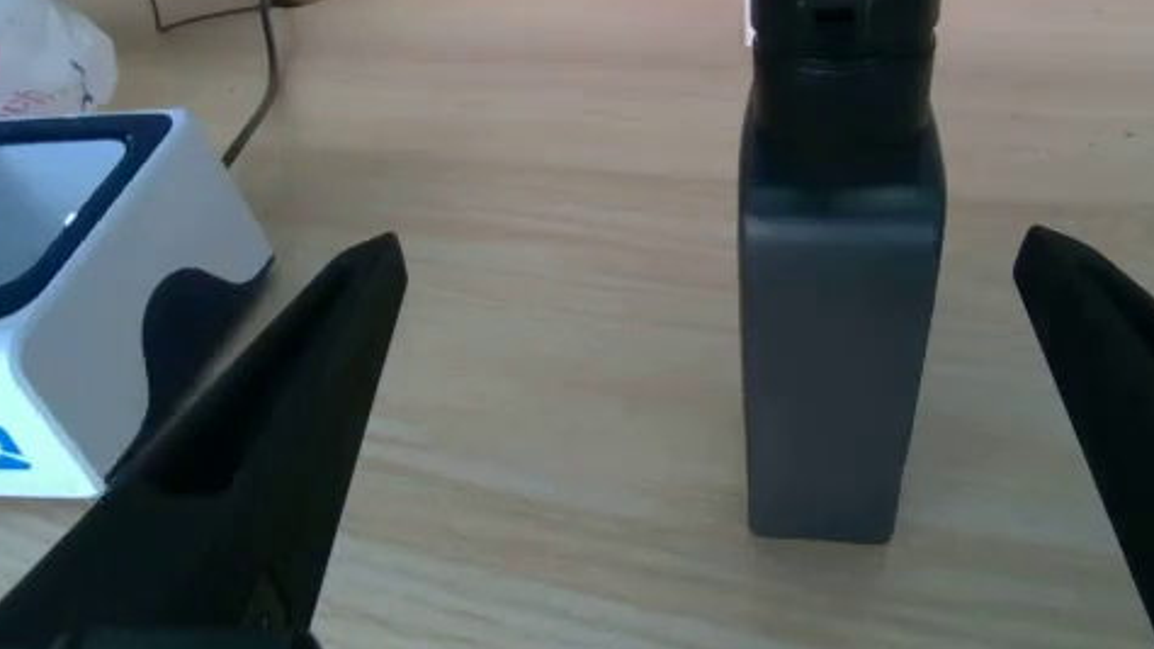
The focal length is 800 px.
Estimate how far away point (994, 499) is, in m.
0.200
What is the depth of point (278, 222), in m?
0.331
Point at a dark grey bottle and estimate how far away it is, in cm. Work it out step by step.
Position in the image: (841, 290)
Edge pixels: (739, 222), (943, 222)
Apparent size = 943 − 739 = 204 px
Actual size ≈ 3.3 cm
Distance = focal length × actual size / apparent size = 800 × 3.3 / 204 = 12.9 cm
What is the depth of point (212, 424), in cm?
8.4
